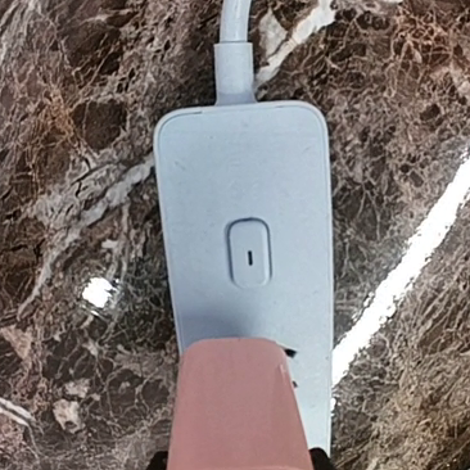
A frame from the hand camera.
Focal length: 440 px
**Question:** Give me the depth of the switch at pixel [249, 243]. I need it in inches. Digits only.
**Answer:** 4.4

